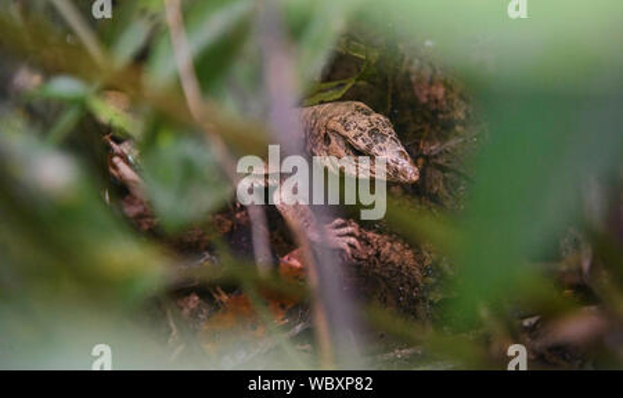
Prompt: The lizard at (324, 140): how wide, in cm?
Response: 7.7 centimeters

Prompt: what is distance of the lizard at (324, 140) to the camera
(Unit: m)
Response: 0.552 meters

